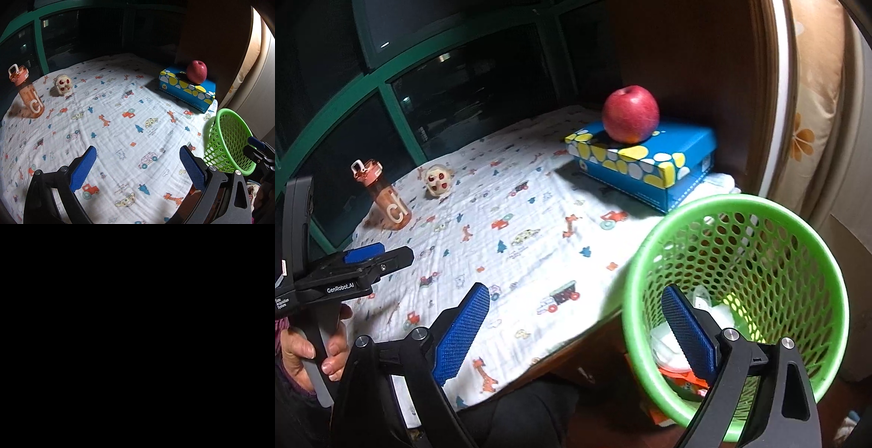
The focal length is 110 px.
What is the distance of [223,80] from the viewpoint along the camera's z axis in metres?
0.331

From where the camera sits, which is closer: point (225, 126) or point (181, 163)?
point (181, 163)

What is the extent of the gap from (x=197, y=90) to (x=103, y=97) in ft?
1.109

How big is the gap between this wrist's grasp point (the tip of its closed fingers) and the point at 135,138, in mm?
148

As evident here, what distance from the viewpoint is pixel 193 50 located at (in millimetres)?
362

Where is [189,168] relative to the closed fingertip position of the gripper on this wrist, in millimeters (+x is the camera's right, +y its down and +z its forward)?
(51, 15, -46)

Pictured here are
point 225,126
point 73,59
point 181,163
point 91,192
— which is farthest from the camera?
point 73,59

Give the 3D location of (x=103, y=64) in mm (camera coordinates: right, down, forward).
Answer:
(-205, -328, 575)

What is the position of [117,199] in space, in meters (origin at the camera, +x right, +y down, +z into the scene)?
(-0.042, 0.173, 0.172)

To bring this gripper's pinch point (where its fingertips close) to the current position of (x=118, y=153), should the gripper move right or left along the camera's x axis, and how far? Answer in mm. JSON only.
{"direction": "left", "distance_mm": 44}

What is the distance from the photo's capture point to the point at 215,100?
39.5 cm

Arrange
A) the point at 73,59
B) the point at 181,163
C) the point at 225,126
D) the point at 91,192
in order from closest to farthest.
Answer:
the point at 91,192 < the point at 181,163 < the point at 225,126 < the point at 73,59

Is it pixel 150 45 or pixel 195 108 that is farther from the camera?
pixel 150 45

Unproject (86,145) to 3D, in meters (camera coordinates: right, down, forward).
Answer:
(-0.132, 0.074, 0.249)

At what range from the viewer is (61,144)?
0.237 metres

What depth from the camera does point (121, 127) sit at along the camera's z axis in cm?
29.7

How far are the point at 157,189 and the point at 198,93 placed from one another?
1.041 feet

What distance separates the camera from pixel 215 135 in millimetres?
261

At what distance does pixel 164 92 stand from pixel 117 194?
39.0cm

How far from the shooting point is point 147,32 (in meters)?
0.564

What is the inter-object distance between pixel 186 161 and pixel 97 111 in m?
0.303

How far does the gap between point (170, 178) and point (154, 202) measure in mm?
67

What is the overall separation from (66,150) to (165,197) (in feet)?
0.894

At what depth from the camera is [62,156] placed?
215 mm

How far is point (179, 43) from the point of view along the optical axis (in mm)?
386

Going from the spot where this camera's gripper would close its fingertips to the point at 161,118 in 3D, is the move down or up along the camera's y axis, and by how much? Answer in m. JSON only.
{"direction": "up", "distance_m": 0.030}
